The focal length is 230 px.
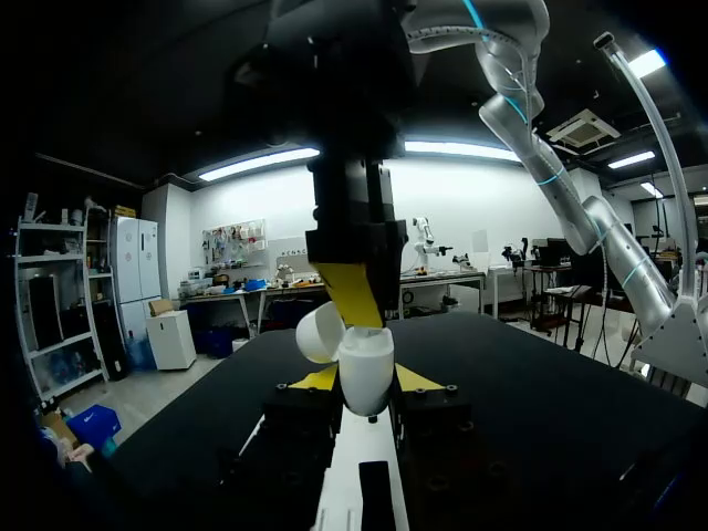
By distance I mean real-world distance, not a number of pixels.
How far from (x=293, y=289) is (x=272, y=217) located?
1235mm

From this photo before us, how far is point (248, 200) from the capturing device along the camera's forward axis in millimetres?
3008

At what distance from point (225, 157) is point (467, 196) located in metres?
3.609

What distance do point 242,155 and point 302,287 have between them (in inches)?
82.87

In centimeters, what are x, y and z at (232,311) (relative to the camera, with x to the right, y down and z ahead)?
(-192.5, 46.0, 284.8)

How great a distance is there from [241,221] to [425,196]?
2.686m

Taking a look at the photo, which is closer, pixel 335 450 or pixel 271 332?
pixel 335 450

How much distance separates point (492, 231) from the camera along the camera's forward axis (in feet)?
10.193

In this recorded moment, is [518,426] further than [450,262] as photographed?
No

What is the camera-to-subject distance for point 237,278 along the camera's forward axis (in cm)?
300.8

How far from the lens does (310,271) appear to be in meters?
3.018

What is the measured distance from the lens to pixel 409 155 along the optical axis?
3.071 metres

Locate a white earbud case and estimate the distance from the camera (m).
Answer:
[367, 370], 0.092 m

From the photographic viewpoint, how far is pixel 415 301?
311.6 centimetres

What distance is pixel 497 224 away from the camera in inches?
122.47

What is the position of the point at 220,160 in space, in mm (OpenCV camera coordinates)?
(-2158, -1699, 2545)

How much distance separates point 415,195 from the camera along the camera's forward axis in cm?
306.3

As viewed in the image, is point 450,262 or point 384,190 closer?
point 384,190
